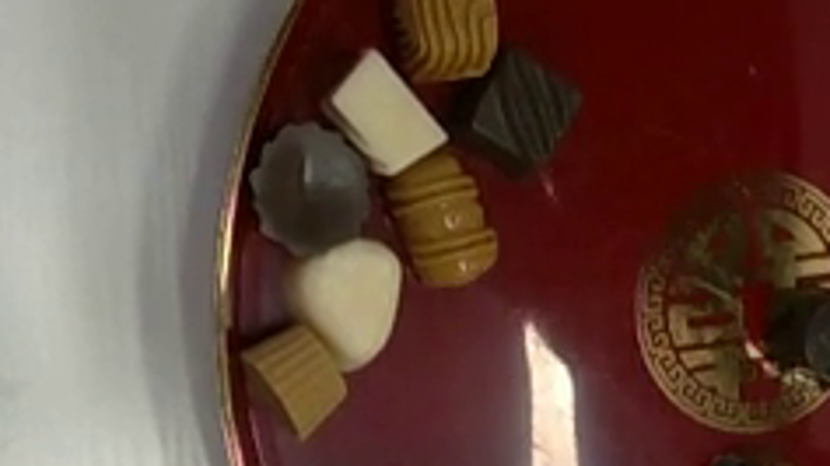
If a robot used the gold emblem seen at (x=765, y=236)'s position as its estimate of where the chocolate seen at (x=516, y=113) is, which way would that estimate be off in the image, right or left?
right
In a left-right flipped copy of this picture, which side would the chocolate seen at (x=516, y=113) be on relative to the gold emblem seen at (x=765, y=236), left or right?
right
